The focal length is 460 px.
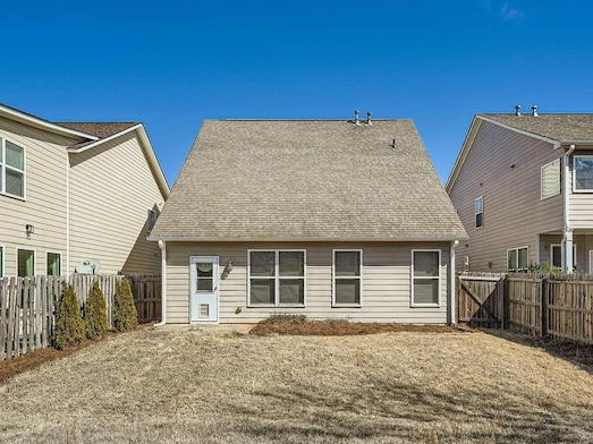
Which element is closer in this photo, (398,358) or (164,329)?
(398,358)

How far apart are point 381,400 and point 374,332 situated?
18.3 ft

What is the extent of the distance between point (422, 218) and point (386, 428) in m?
9.25

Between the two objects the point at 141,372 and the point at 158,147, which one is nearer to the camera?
the point at 141,372

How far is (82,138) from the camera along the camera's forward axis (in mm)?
13911

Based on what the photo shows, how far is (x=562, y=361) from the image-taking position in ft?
26.5

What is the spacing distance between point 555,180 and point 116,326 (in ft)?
46.2

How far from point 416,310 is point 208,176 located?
779 cm

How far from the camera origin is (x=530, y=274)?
1173 centimetres

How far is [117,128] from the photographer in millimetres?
15963

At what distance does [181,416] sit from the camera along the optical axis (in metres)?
5.21

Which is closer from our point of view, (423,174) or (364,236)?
(364,236)

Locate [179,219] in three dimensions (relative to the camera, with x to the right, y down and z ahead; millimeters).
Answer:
(-3329, -79, 13306)

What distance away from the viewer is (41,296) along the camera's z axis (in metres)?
9.39

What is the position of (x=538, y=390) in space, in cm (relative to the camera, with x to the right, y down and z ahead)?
(331, 231, 621)

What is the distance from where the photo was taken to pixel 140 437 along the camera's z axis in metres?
4.54

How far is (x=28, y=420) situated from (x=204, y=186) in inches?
400

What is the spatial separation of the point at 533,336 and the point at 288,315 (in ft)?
20.5

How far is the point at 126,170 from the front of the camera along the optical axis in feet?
55.3

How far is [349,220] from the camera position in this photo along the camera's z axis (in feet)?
43.6

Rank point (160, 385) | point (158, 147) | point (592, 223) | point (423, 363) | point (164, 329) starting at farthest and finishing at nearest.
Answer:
point (158, 147) > point (592, 223) > point (164, 329) > point (423, 363) > point (160, 385)

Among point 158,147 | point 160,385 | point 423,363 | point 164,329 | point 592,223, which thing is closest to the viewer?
point 160,385

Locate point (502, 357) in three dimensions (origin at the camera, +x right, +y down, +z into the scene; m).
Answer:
(3.77, 2.47, 8.30)
